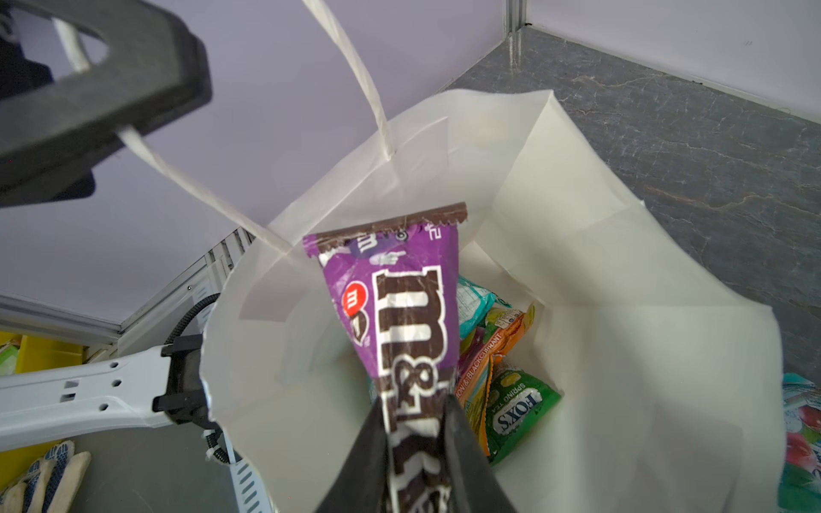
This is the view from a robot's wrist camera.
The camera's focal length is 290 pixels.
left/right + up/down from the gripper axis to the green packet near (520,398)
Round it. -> Go 9 centimetres to the right and 12 centimetres down.
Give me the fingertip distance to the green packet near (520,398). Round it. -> About 18 centimetres straight-line.
